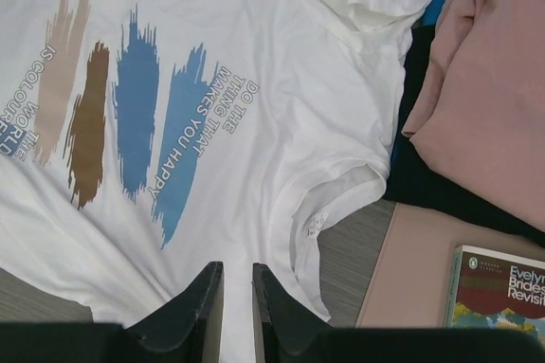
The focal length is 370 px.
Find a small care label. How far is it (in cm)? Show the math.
Position in the image: (316, 222)
Edges: (309, 237), (321, 212)
Apparent span = √((321 - 309)² + (237 - 212)²) = 28 px
Real span ≈ 2.7 cm
Distance from the camera = focal length · real span / apparent span = 370 · 2.7 / 28 = 35.7 cm
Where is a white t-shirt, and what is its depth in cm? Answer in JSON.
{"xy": [129, 144], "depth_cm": 37.8}
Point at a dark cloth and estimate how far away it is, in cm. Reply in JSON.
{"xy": [413, 185], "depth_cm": 35.8}
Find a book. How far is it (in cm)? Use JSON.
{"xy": [498, 288], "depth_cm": 34.3}
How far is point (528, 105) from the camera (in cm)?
33.9
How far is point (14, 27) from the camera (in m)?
0.39
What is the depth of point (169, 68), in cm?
39.2
